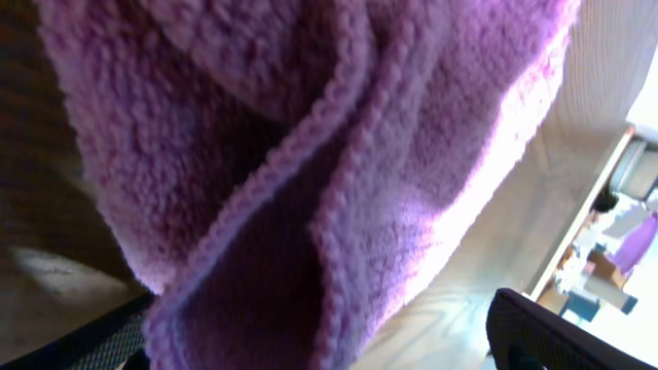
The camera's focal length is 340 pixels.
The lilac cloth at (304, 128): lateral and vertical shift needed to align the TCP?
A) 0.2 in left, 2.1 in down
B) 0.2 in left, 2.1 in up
B

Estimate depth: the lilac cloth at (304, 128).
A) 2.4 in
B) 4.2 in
A

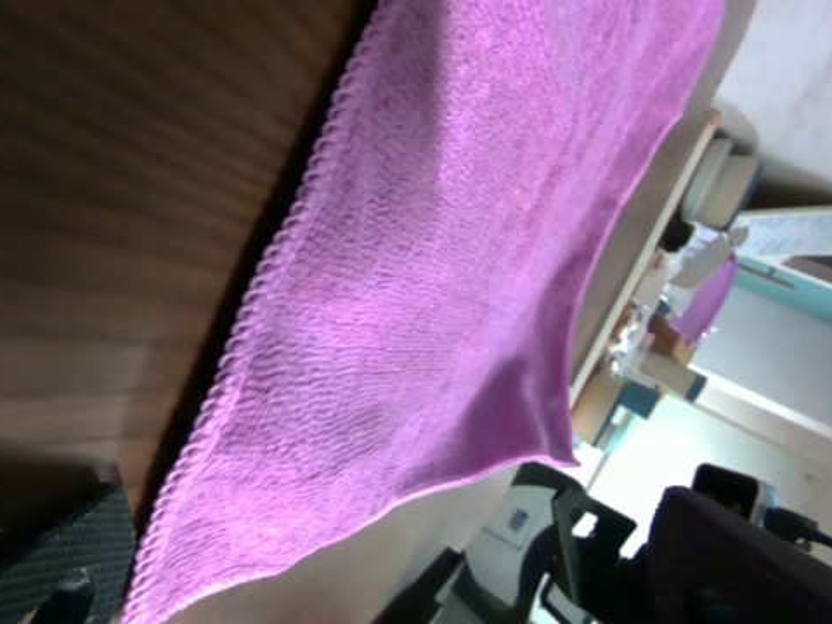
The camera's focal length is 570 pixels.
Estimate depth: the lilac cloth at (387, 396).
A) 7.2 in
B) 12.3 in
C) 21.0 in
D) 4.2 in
A

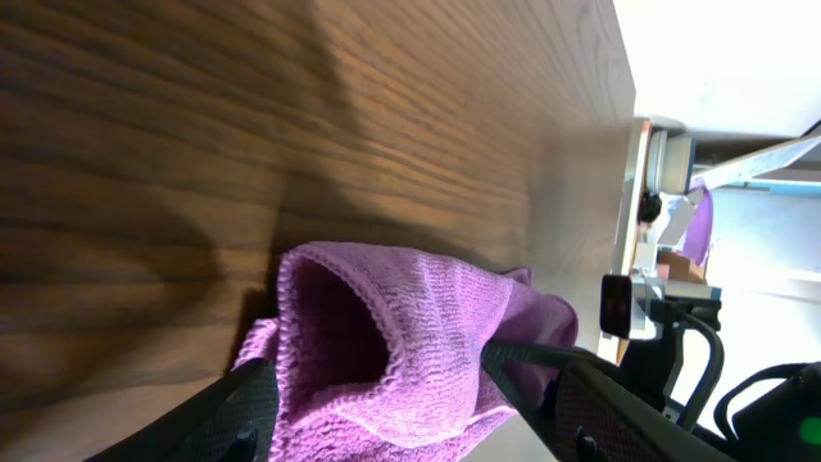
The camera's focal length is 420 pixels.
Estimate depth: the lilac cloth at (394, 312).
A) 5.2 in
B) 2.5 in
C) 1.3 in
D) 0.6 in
A

